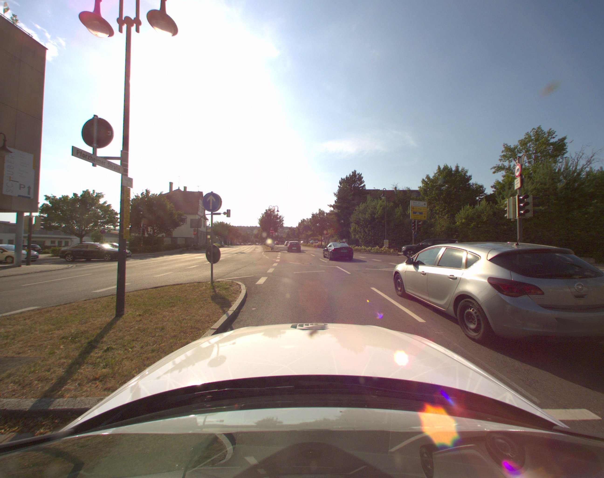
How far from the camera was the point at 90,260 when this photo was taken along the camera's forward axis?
763 inches

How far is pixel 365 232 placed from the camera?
30745 millimetres

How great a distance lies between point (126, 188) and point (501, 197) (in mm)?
24028

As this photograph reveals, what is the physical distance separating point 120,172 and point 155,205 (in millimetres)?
34871

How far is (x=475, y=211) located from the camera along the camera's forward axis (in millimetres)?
19840

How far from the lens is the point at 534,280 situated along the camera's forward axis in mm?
2659

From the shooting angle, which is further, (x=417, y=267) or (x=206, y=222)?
(x=206, y=222)

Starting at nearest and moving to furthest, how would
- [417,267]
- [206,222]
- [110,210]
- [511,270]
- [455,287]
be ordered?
[511,270] → [455,287] → [417,267] → [110,210] → [206,222]

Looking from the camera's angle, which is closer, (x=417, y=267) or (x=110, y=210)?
(x=417, y=267)

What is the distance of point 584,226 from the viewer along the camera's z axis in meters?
15.1

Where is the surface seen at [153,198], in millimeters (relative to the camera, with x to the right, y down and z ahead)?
(-23435, -5939, 34740)

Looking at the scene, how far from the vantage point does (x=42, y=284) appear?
836 centimetres

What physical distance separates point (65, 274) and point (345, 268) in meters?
13.9

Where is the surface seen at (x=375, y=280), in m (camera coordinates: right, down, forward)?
(2.57, 1.57, 8.33)

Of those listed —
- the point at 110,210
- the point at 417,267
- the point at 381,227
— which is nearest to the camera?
the point at 417,267

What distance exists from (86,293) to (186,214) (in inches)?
1652

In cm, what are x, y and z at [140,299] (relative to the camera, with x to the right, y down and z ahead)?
(-403, 149, 549)

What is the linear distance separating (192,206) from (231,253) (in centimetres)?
2259

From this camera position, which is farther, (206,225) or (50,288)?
(206,225)

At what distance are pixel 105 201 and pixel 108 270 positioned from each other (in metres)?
24.3

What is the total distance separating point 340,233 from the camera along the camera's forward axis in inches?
1585

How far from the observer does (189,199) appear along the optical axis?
45.8 m

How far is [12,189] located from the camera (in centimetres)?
1211
